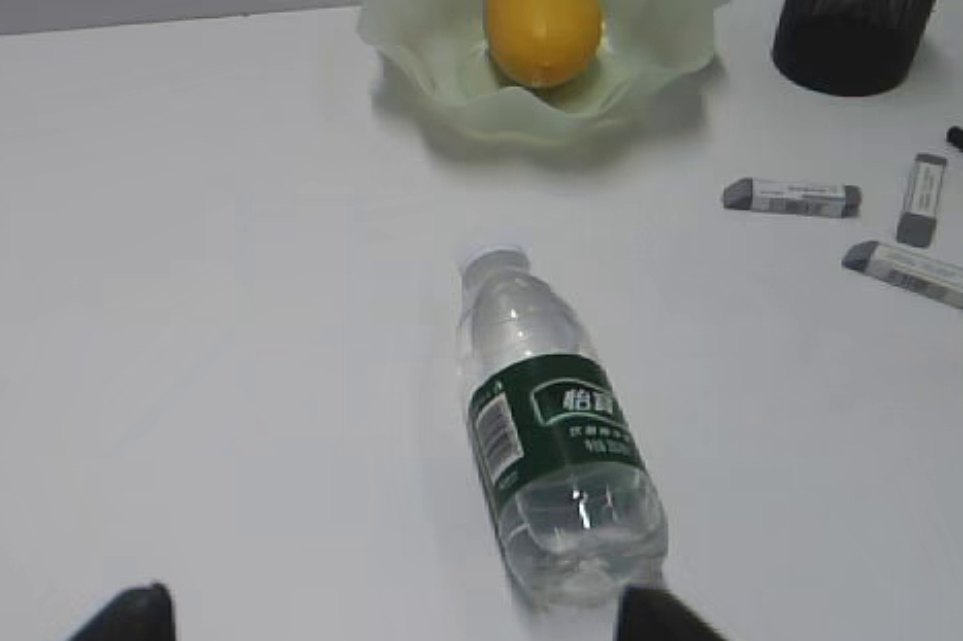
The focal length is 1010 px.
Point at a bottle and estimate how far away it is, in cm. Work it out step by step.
Pixel: (570, 491)
Edges: (473, 448), (617, 405)
Apparent size = √((617 - 473)² + (448 - 405)²) = 150 px
Real size ≈ 5.8 cm
Depth = focal length · real size / apparent size = 1010 · 5.8 / 150 = 39.1 cm
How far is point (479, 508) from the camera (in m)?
0.417
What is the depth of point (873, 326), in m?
0.472
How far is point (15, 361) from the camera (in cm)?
48.6
